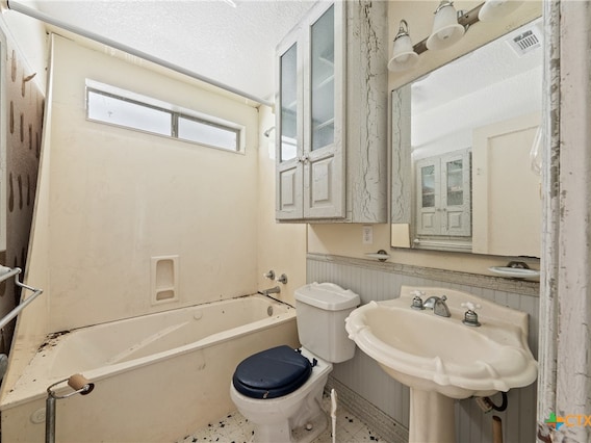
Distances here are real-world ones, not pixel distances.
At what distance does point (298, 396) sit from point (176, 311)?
4.51 feet

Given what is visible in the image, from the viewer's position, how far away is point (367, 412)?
5.01 ft

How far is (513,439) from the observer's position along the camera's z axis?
987 millimetres

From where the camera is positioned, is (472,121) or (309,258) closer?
(472,121)

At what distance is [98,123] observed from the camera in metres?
1.90

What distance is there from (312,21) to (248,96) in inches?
27.7

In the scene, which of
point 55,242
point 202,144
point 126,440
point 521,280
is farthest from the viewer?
point 202,144

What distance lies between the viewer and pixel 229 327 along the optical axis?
236 centimetres

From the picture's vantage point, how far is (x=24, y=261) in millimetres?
1525

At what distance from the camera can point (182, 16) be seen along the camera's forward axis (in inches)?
61.8

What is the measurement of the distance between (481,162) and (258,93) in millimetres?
1997

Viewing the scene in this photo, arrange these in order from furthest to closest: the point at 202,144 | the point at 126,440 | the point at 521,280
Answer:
the point at 202,144 > the point at 126,440 > the point at 521,280

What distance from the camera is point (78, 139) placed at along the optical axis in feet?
6.01

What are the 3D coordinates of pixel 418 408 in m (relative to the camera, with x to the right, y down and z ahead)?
(0.48, 0.73, 0.98)

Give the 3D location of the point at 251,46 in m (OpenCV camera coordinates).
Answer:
(-0.31, -1.25, 1.83)

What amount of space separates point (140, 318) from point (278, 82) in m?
2.08

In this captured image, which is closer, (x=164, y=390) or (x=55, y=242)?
(x=164, y=390)

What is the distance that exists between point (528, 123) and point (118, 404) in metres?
2.21

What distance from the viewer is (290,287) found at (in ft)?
7.25

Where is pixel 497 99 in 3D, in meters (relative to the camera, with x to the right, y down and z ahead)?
(0.85, -0.51, 1.04)

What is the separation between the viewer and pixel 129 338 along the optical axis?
1.97 m

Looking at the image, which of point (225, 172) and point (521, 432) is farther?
point (225, 172)

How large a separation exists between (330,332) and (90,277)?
1747 mm
